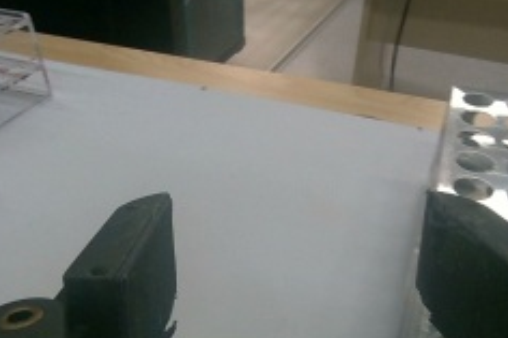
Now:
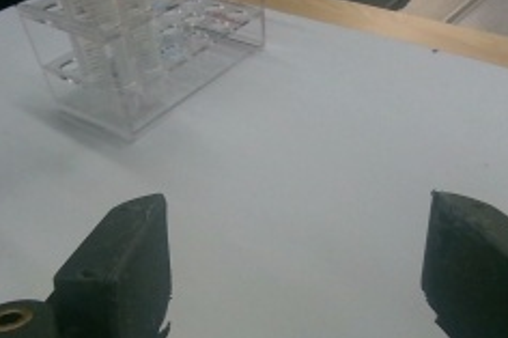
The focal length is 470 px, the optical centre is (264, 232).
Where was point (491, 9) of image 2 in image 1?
[317, 49]
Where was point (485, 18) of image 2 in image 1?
[313, 57]
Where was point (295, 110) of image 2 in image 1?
[77, 149]
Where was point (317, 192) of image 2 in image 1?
[88, 215]
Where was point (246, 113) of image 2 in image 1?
[30, 155]
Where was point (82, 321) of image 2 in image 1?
on the gripper
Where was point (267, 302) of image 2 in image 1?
hidden
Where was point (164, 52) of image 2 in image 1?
out of view
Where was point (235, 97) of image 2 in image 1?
[21, 143]
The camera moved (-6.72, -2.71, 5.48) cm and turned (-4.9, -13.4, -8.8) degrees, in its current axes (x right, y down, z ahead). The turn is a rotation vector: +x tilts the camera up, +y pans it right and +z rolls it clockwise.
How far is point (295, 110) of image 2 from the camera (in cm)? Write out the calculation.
Same point in image 1: (77, 149)
Lens distortion: small
Without the rotation = (77, 149) rotated by (4.9, 13.4, 8.8) degrees = (210, 94)
Disparity in x = 210 - 295 = -85 px
Pixels from centre = 210 - 264 = -54 px
Depth = (focal length * move right - pixels from centre * move ahead) / disparity = (470 * (-6.72) - (-54) * 5.48) / (-85) = (-3158.4 - (-295.92)) / (-85) = -2862.48 / (-85) = 33.7 cm
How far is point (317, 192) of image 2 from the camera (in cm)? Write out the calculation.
Same point in image 1: (88, 215)
Lens distortion: small
Without the rotation = (88, 215) rotated by (4.9, 13.4, 8.8) degrees = (211, 159)
Disparity in x = 211 - 317 = -106 px
Pixels from centre = 211 - 264 = -53 px
Depth = (focal length * move right - pixels from centre * move ahead) / disparity = (470 * (-6.72) - (-53) * 5.48) / (-106) = (-3158.4 - (-290.44)) / (-106) = -2867.96 / (-106) = 27.1 cm
